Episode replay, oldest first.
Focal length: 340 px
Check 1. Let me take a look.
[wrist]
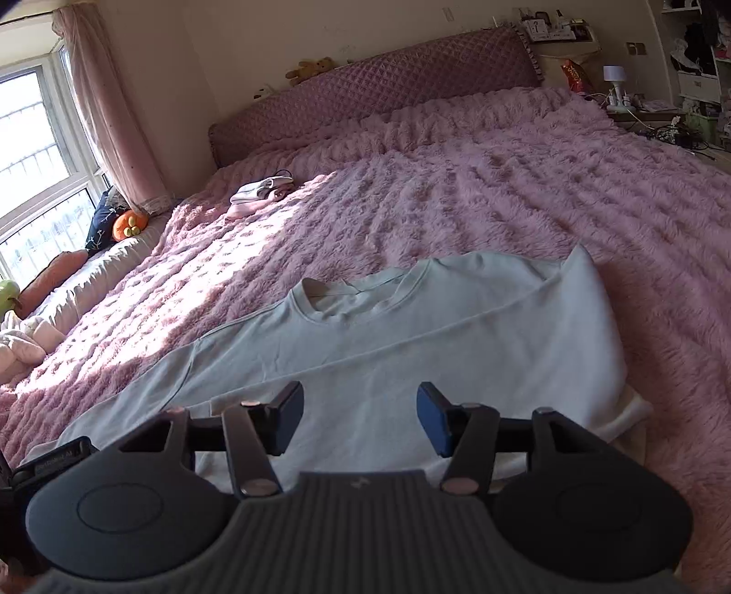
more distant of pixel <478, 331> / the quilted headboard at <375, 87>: The quilted headboard at <375, 87>
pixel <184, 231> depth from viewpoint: 1361 mm
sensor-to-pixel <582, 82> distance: 1118 mm
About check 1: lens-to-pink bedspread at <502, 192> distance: 515 mm
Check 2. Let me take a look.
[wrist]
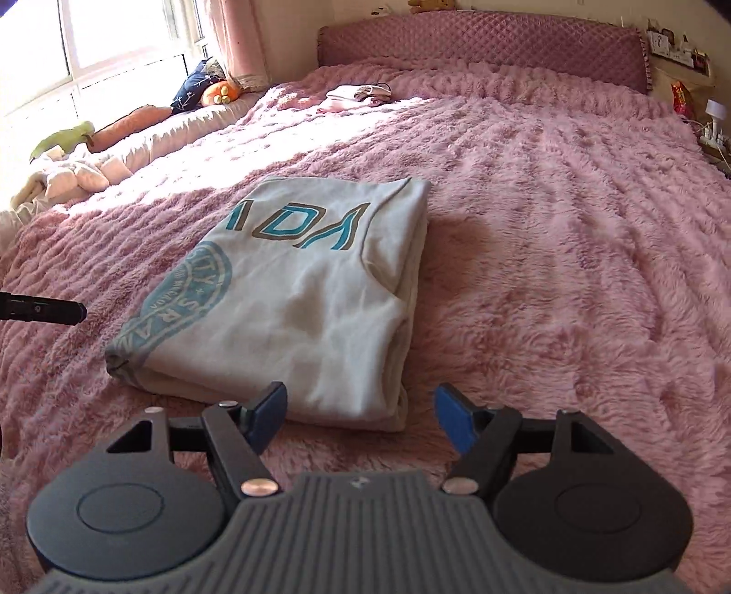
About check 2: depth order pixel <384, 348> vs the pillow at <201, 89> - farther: The pillow at <201, 89>
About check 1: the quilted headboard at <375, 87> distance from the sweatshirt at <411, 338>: 1776 mm
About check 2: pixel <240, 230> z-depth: 353 mm
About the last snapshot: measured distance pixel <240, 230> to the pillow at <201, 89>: 1707 mm
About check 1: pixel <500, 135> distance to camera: 1054 mm
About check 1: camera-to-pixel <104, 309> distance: 936 mm
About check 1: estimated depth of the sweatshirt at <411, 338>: 320 mm
